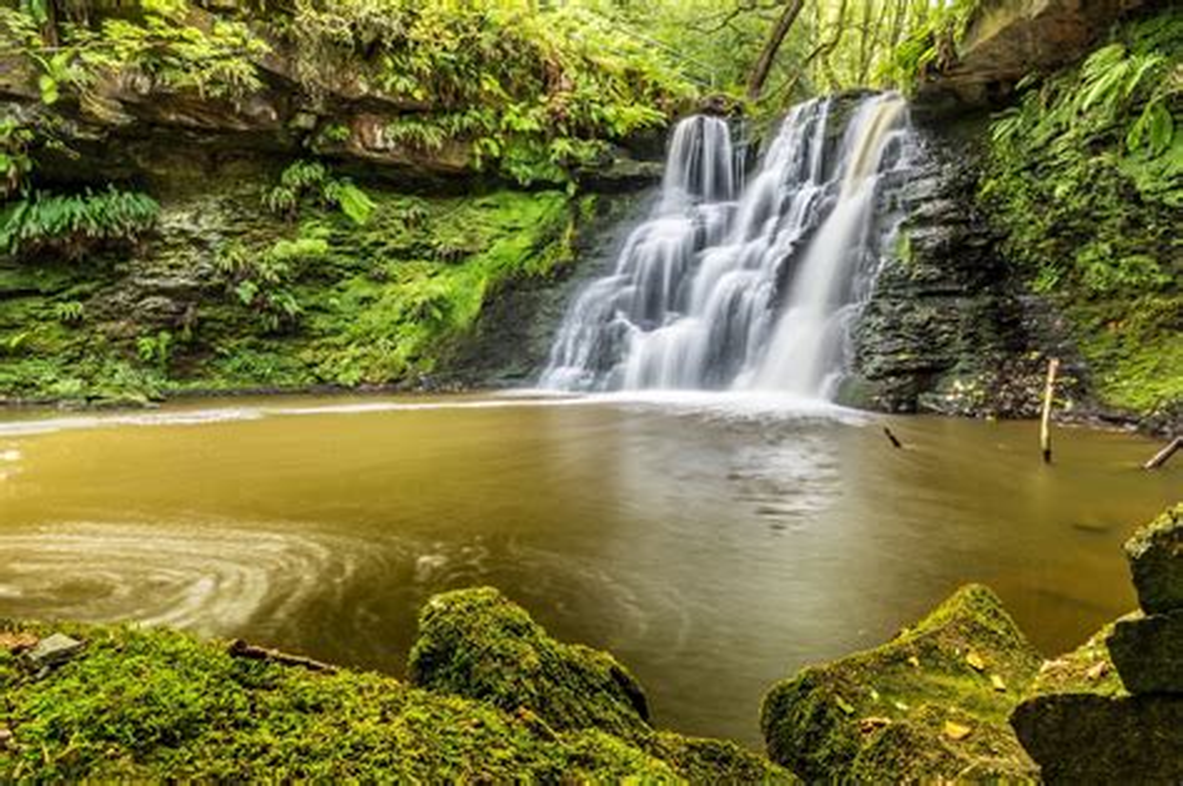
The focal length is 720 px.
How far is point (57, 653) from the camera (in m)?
1.158
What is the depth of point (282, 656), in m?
1.254
